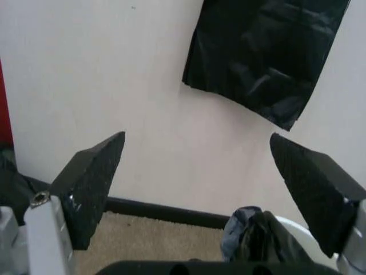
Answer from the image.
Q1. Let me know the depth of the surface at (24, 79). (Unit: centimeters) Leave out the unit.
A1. 43.8

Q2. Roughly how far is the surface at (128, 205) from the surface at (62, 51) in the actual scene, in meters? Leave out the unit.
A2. 0.399

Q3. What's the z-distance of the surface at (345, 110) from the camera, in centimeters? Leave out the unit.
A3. 57.3

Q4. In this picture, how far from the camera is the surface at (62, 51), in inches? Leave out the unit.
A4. 16.6

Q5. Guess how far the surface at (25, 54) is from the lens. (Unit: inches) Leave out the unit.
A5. 16.4

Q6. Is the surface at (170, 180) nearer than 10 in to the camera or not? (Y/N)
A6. N

